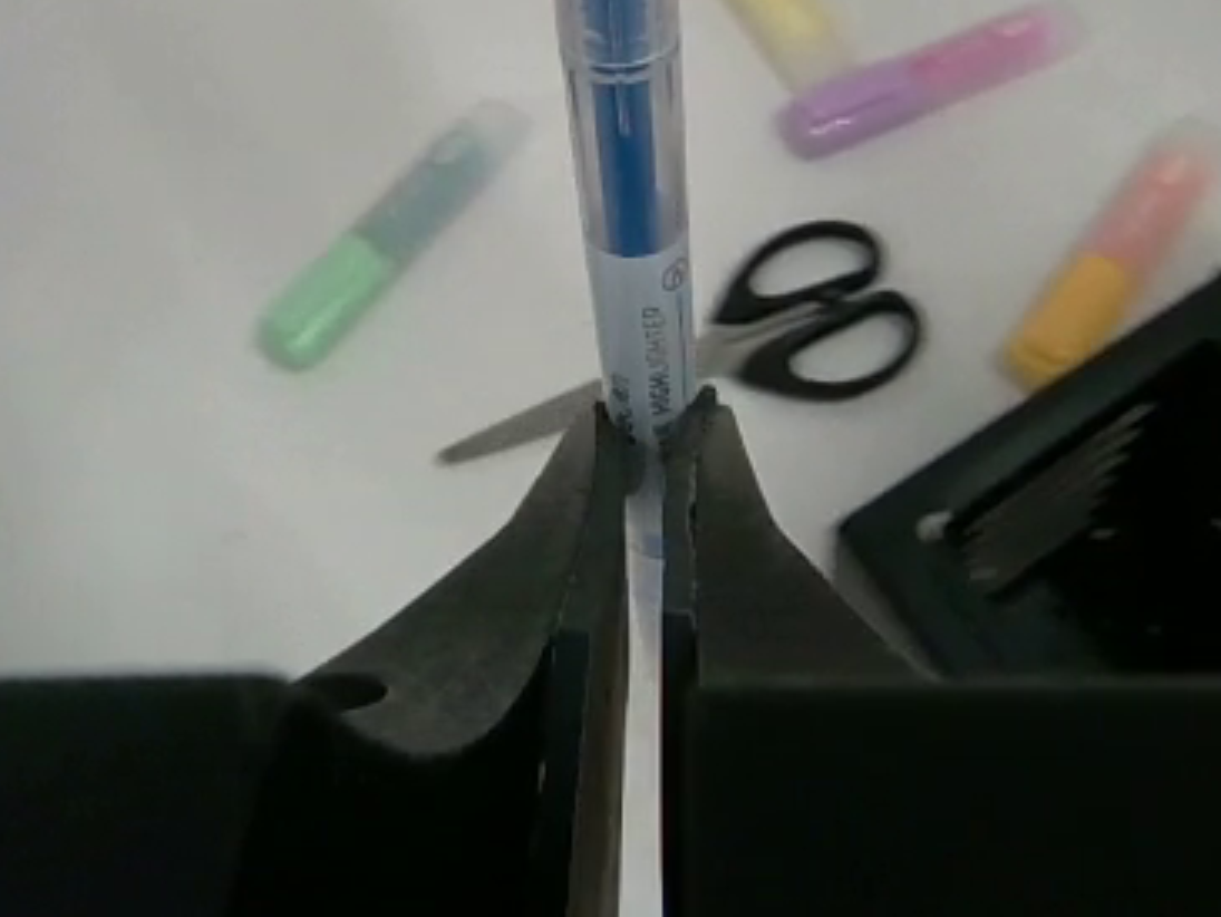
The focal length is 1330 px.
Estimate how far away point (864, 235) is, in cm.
44.0
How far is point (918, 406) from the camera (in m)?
0.412
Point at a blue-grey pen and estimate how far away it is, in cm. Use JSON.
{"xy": [610, 125], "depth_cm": 11.2}
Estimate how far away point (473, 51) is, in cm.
50.5
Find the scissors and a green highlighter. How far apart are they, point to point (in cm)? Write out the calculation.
Scissors: pixel (771, 319), depth ≈ 42.7 cm
Green highlighter: pixel (369, 259), depth ≈ 43.7 cm
Gap in the image plane ≈ 13.3 cm
Depth gap = 43.7 − 42.7 = 1.0 cm
Straight-line distance = √(gap in the image plane² + depth gap²) = √(13.3² + 1.0²) = 13.3 cm
